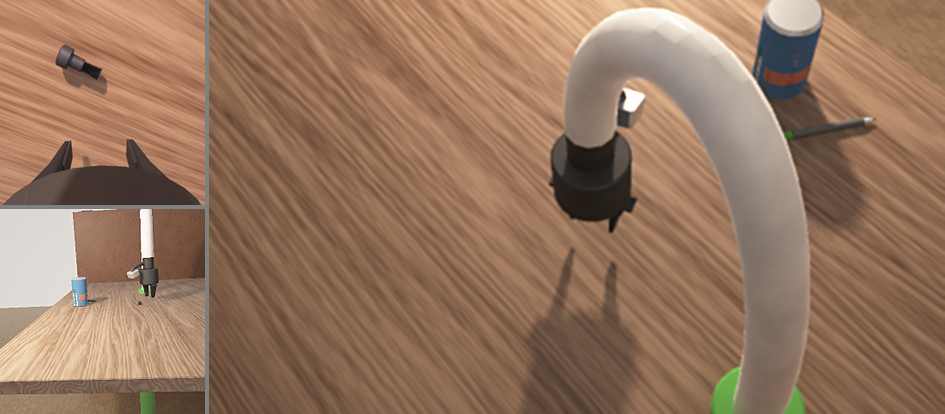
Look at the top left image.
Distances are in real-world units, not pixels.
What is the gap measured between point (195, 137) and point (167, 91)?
0.057 m

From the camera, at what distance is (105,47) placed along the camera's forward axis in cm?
11.0

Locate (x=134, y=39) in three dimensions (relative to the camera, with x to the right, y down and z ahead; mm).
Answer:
(23, -45, 108)

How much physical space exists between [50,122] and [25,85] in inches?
1.46

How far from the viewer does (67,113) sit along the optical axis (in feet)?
0.422

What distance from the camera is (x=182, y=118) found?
5.28 inches

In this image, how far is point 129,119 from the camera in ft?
0.437

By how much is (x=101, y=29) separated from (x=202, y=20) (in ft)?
0.231

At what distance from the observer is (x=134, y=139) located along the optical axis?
0.463 ft

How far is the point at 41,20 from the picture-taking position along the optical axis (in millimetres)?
102

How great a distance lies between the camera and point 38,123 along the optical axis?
13.1 centimetres

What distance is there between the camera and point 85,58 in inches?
4.41

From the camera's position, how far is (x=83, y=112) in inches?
5.07

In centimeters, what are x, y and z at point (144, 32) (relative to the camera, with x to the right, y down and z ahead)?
(3.0, -4.9, 10.7)

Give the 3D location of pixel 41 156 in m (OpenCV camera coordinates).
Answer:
(-0.060, 0.053, 0.145)

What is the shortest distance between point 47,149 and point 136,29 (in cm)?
12.9
